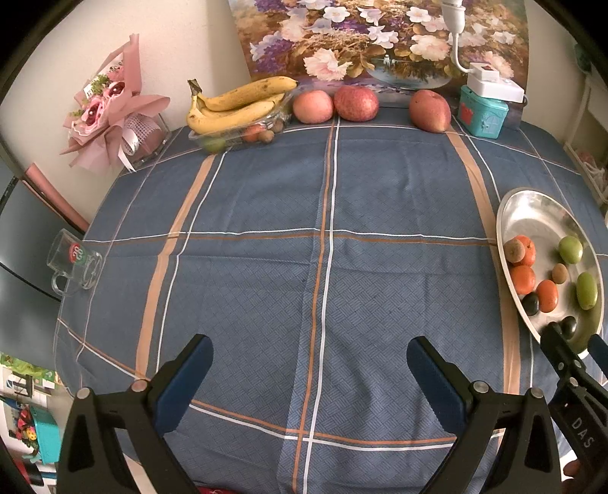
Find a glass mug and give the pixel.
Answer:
(74, 264)

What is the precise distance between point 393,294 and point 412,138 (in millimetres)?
257

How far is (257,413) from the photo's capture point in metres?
0.18

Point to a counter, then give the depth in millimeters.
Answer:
(266,213), 281 millimeters

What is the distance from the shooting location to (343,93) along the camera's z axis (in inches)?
12.12

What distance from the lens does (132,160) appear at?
44.5 cm

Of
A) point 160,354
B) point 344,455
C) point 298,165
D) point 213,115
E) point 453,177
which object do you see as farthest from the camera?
point 213,115

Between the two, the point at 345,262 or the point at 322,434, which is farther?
the point at 345,262

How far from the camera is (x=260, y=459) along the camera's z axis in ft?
0.52

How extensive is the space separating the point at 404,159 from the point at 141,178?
1.797 ft

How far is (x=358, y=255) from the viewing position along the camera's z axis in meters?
0.23

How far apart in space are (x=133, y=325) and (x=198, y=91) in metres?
0.42

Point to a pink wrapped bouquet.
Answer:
(110, 122)

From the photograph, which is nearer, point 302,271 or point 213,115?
point 302,271

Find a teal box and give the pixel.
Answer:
(483, 116)

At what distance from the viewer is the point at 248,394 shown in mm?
191

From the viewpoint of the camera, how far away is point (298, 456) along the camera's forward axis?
0.16 meters

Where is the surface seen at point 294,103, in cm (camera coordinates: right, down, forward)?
(-2.2, -28.1, 33.2)

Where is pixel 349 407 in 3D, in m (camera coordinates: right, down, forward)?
(0.036, 0.121, 0.172)

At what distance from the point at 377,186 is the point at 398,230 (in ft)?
0.22

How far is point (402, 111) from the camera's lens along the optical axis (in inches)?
13.59
